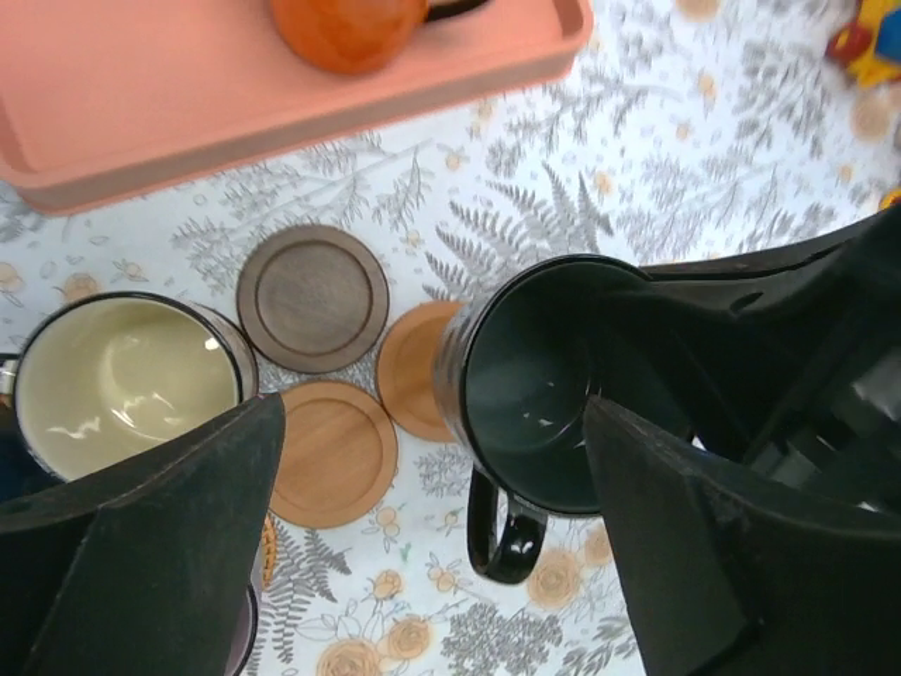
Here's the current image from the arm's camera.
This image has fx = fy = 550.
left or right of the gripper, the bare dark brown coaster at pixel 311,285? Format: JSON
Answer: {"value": "left"}
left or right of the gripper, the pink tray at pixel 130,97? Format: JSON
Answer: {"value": "left"}
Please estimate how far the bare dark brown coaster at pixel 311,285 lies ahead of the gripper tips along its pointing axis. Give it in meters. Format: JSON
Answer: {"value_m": 0.157}
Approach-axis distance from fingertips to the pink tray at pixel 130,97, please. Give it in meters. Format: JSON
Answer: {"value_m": 0.211}
